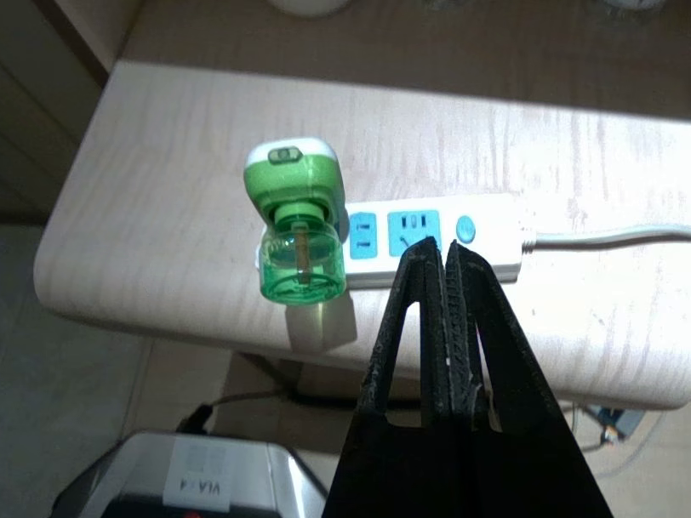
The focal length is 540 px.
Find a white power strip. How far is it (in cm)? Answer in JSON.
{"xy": [475, 220], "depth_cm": 35.1}
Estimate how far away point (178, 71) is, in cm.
44.3
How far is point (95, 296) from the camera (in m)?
0.392
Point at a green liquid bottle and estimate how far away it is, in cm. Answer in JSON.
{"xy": [294, 169], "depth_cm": 28.1}
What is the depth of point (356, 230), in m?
0.356
